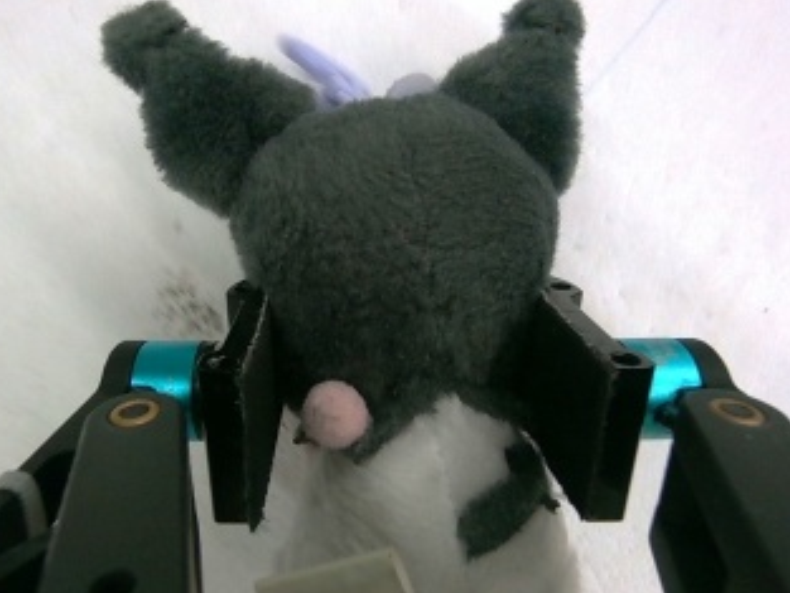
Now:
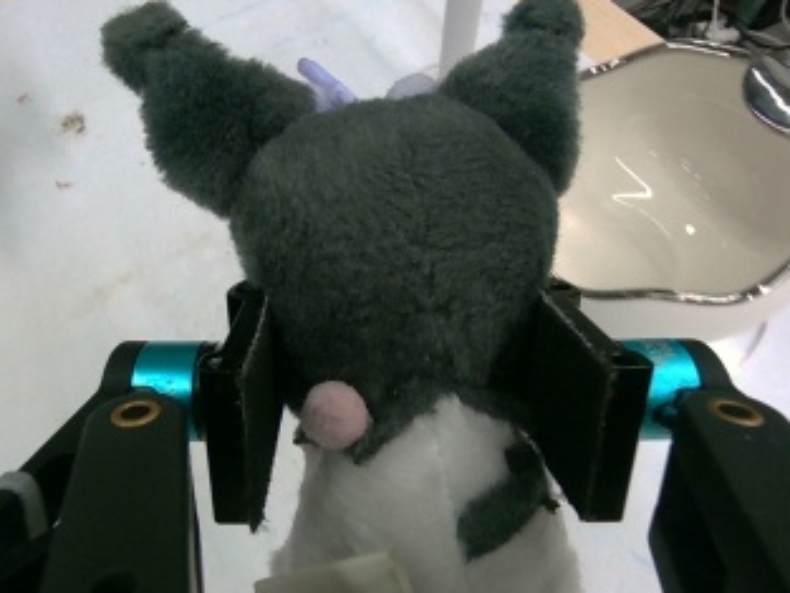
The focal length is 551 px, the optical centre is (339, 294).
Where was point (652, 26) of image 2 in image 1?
out of view
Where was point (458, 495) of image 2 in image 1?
moved
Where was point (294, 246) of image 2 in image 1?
moved
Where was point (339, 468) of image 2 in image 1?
moved
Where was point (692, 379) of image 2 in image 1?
on the gripper
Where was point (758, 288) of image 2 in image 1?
out of view
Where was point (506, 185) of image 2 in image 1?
moved
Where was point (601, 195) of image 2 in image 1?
out of view
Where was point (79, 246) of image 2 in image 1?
out of view
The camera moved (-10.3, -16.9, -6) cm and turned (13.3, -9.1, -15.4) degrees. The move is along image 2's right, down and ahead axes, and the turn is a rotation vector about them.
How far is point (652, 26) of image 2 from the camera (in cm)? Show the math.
Match in image 1: out of view, so can't triangulate
Estimated depth ≈ 128.4 cm
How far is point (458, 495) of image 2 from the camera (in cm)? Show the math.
Match in image 1: it moved, so can't triangulate
Estimated depth ≈ 7.7 cm
